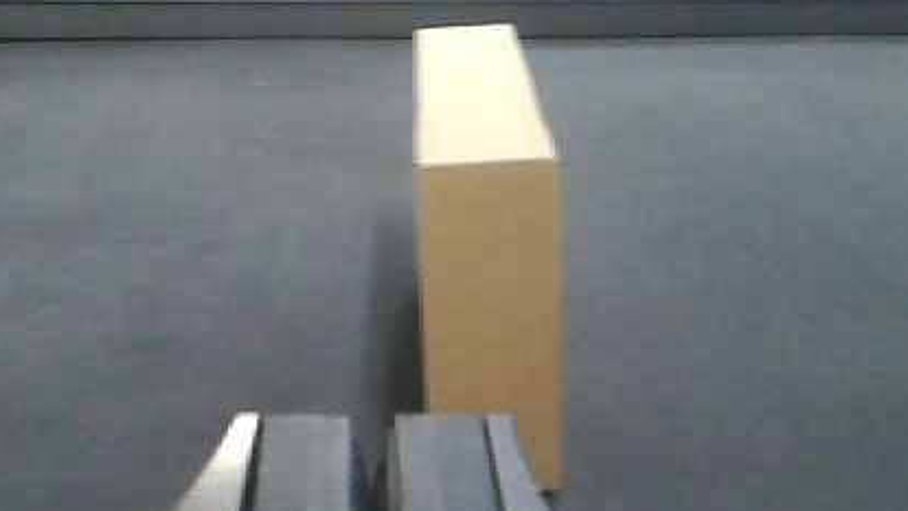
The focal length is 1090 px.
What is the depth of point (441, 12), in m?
1.09
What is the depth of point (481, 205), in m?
0.39
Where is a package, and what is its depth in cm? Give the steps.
Position in the image: (487, 159)
Opposite edges: (420, 257), (558, 257)
Apparent size = 558 - 420 = 138 px
True size: about 5.0 cm
Distance = focal length * true size / apparent size = 1090 * 5.0 / 138 = 39.5 cm
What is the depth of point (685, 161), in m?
0.82
